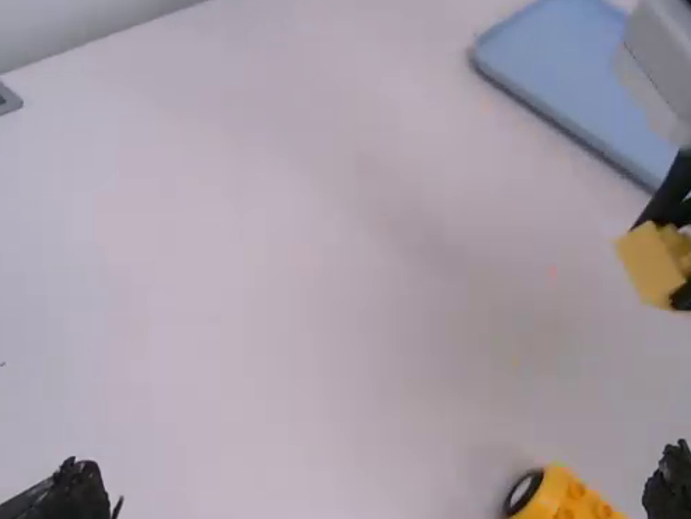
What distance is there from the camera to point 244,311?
0.298m

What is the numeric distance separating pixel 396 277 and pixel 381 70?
8.26 inches

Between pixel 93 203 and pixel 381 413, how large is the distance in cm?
20.0

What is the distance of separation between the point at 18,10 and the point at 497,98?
1.190 ft

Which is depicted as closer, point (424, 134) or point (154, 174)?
point (154, 174)

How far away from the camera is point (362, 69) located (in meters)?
0.457

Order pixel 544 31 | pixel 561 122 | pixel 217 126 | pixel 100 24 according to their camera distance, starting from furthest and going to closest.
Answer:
pixel 544 31, pixel 561 122, pixel 100 24, pixel 217 126

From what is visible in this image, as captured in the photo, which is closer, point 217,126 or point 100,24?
point 217,126

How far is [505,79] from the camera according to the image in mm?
487

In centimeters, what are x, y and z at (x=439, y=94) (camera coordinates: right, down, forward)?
(8.0, -13.8, 46.3)

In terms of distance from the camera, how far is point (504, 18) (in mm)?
542

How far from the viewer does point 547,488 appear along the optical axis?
0.804 feet

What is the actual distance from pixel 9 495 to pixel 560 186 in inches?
15.86

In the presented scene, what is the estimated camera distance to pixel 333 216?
1.162ft

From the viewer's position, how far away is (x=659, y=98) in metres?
0.148

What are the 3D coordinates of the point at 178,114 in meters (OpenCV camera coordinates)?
(-0.111, -0.097, 0.376)

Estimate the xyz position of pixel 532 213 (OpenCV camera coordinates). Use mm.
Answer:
(139, -34, 403)

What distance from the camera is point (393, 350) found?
0.305 m

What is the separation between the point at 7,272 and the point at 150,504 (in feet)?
0.459

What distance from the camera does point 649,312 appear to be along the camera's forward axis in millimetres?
372

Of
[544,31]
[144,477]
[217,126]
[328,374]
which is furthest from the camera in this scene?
[544,31]

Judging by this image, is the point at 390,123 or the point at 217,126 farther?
the point at 390,123

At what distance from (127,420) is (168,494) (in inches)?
1.55
